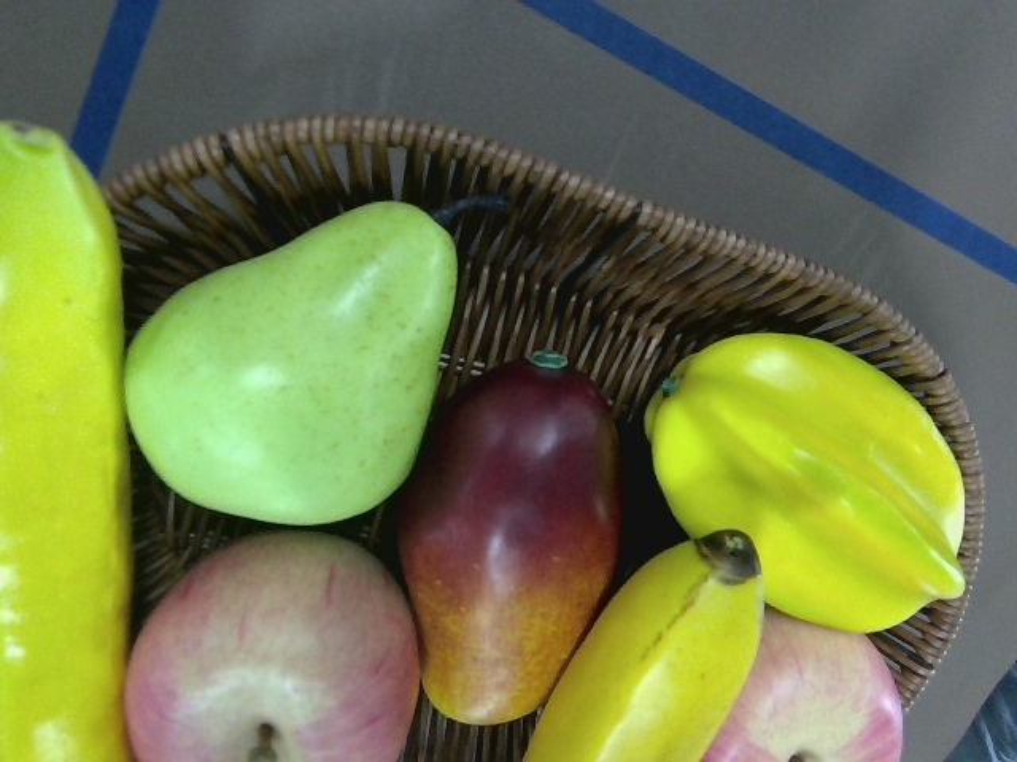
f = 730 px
Prompt: Is the breadth of the green pear smaller than 6 cm?
Response: No

Prompt: What's the range from the camera to the banana at pixel (652, 683)? Tell me briefly.
Response: That's 17.7 cm.

Prompt: which one is more distant the green pear or the starfruit at pixel (785, 440)
Tell me briefly.
Response: Looks like the starfruit.

